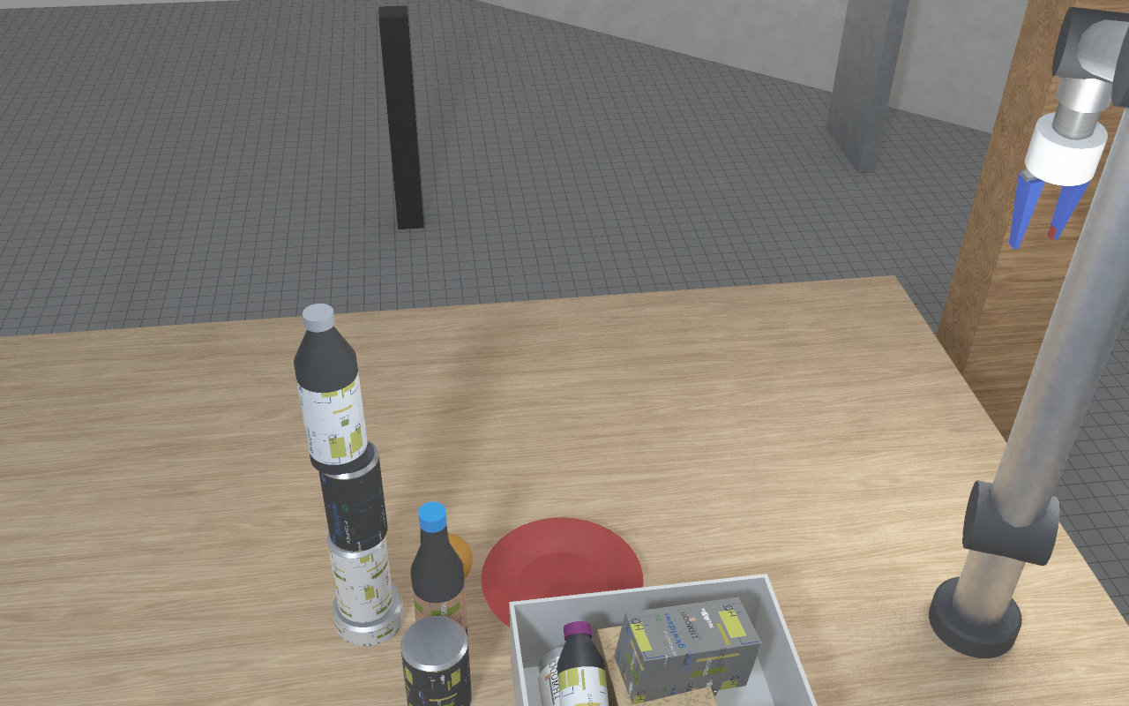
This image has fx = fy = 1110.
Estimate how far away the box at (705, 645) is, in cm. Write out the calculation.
Actual size ≈ 15.3 cm
Edge pixels: (616, 660), (757, 637)
Size in the image = √((757 - 616)² + (660 - 637)²) = 143 px
Depth = focal length · actual size / size in the image = 1110 · 15.3 / 143 = 118.8 cm
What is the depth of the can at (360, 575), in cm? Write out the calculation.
Actual size ≈ 6.4 cm
Edge pixels: (333, 579), (389, 572)
Size in the image = √((389 - 333)² + (579 - 572)²) = 56 px
Depth = focal length · actual size / size in the image = 1110 · 6.4 / 56 = 126.9 cm
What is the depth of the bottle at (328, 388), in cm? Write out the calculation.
Actual size ≈ 5.9 cm
Edge pixels: (299, 393), (359, 384)
Size in the image = √((359 - 299)² + (393 - 384)²) = 61 px
Depth = focal length · actual size / size in the image = 1110 · 5.9 / 61 = 107.4 cm
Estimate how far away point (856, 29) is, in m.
3.82
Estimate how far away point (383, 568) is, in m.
1.29
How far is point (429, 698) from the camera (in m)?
1.22
